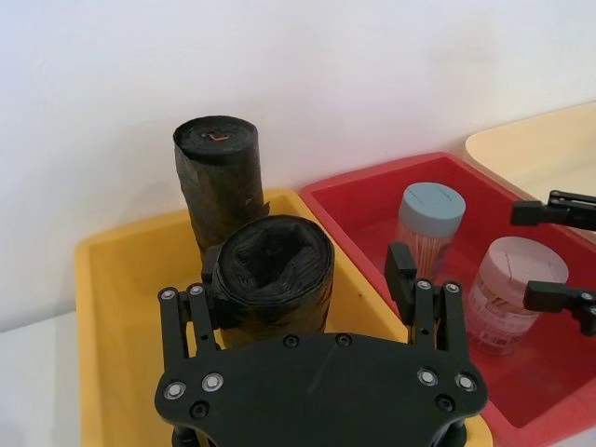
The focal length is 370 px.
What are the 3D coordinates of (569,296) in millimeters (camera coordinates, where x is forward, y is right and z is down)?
(191, 143, 38)

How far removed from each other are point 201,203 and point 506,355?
26.1 centimetres

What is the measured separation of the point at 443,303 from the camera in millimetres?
146

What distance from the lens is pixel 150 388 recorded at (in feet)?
0.86

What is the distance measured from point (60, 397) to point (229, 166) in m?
0.22

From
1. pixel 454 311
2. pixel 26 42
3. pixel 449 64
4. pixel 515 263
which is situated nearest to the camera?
pixel 454 311

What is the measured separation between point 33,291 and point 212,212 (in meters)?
0.20

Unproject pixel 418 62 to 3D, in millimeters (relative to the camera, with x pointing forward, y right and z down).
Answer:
(335, 112, -149)

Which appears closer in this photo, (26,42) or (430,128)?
(26,42)

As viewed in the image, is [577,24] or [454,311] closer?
[454,311]

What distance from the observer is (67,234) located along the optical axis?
0.28 meters

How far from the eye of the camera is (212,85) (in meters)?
0.26

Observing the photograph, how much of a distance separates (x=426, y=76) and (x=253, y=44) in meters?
0.18

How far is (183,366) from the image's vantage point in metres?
0.11

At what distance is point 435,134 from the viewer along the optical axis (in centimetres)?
40.1

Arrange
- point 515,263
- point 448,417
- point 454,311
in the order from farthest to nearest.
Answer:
point 515,263 → point 454,311 → point 448,417

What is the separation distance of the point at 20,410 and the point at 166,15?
282 millimetres

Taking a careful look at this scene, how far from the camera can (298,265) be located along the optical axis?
148 mm

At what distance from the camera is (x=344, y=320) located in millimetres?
285

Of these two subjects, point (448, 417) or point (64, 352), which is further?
point (64, 352)

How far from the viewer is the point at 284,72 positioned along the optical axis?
11.03 inches

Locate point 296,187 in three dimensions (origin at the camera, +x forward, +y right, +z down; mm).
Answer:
(356, -1, -36)

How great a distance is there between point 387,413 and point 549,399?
244 millimetres
